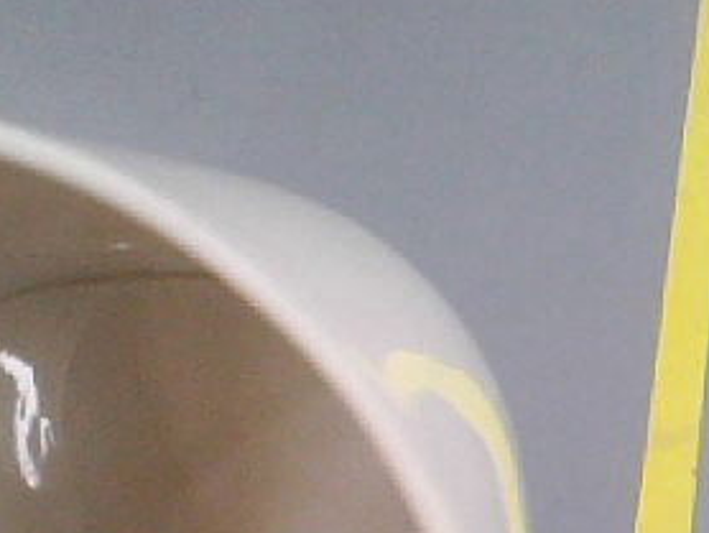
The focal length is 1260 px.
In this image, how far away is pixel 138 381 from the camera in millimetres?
198

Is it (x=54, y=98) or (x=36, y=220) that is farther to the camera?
(x=54, y=98)

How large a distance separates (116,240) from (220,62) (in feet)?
5.331

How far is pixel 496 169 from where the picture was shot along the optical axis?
1638 millimetres

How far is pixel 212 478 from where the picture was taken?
199 millimetres

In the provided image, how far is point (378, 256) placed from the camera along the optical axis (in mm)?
153

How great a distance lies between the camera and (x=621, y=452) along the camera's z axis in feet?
4.364

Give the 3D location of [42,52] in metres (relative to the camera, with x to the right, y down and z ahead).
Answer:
(-0.418, -0.289, 1.817)

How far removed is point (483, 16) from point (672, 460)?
0.673 metres

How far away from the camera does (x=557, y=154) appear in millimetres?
1632

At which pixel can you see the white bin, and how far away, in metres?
(42, 531), 0.204 metres

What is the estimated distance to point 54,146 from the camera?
0.381ft

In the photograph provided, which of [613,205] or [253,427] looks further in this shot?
[613,205]

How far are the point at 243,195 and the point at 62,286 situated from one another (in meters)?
0.067

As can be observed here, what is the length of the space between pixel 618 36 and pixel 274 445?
4.380ft

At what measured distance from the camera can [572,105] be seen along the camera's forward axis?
158.8 centimetres

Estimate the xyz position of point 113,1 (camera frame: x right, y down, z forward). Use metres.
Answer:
(-0.318, -0.354, 1.786)
